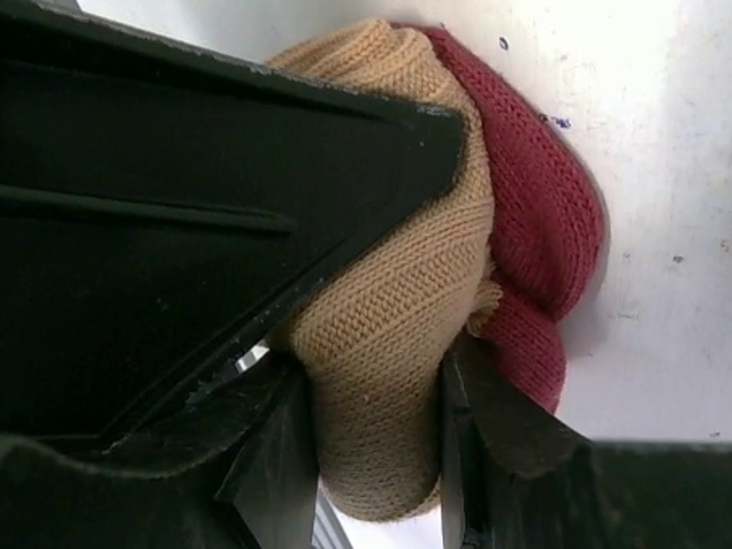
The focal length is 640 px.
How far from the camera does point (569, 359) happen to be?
0.149 m

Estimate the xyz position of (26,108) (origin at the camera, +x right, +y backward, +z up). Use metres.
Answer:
(-0.043, -0.081, 0.021)

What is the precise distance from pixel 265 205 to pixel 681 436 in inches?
4.17

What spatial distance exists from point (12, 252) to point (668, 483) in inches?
3.13

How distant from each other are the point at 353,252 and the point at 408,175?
16 millimetres

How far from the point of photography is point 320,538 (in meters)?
0.545

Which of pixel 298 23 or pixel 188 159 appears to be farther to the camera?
pixel 298 23

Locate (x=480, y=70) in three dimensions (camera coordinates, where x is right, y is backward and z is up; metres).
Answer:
(0.020, -0.110, 0.036)

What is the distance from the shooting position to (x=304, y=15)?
13.6cm

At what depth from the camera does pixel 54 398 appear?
0.087 meters

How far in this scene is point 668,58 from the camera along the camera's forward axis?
0.087 metres

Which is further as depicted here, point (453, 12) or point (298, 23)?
point (298, 23)

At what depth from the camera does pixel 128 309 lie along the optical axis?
0.090 m

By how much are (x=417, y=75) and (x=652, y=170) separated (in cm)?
4.3

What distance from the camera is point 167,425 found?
0.278ft

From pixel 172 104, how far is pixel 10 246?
2.8cm

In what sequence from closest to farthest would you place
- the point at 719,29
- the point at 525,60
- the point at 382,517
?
the point at 719,29, the point at 525,60, the point at 382,517

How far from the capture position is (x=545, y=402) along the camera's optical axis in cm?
14.2

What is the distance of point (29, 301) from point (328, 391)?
0.167 feet

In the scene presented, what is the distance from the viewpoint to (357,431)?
0.393 feet

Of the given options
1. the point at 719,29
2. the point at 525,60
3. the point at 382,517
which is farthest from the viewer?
the point at 382,517

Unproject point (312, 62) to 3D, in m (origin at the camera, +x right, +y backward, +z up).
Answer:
(-0.010, -0.116, 0.039)

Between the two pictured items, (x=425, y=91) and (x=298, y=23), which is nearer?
(x=425, y=91)
